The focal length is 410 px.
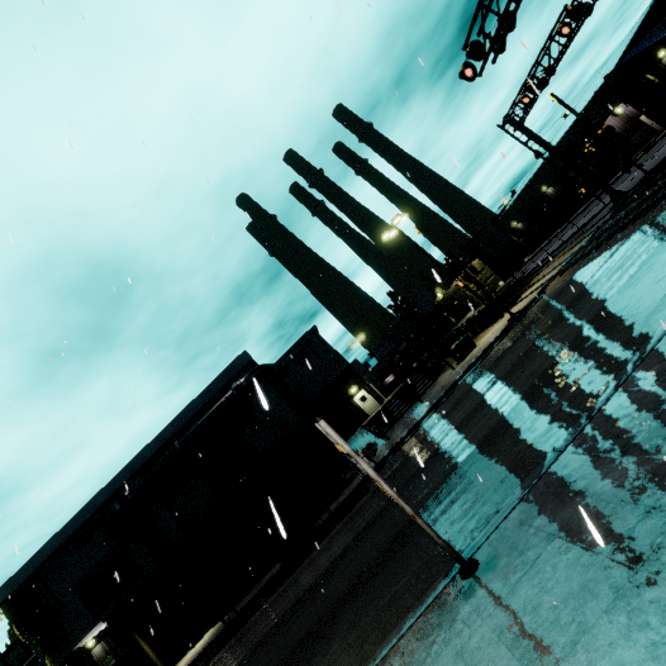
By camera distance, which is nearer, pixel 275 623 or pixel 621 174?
pixel 275 623

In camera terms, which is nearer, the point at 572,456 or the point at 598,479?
the point at 598,479

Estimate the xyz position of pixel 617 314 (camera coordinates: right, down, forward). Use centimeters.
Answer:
(676, -38, 1023)

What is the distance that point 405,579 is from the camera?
24.7 ft

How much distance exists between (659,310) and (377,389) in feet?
107

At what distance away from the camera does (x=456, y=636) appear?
451 cm

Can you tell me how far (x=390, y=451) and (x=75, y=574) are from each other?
21182 mm

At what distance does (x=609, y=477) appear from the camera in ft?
15.5

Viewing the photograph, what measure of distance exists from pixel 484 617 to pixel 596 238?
22755 mm

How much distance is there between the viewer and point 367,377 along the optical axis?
40.6 meters

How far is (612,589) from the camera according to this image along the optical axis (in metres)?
3.45

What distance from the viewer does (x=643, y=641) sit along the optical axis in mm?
2882

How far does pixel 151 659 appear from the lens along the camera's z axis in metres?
21.9

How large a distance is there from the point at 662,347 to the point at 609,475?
8.80ft

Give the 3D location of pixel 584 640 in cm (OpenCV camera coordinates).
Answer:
(200, 247, 325)

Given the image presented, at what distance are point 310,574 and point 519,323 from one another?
1598cm

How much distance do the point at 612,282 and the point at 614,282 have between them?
10.2 inches

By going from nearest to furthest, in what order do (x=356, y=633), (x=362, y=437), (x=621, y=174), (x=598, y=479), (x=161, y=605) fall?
1. (x=598, y=479)
2. (x=356, y=633)
3. (x=161, y=605)
4. (x=362, y=437)
5. (x=621, y=174)

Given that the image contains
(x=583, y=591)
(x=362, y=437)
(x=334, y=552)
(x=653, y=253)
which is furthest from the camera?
(x=362, y=437)

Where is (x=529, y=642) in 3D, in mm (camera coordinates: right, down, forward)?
(1777, 2821, 3640)

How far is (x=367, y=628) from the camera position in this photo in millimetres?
7103

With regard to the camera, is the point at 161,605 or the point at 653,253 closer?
the point at 653,253

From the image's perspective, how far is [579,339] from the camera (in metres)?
11.1
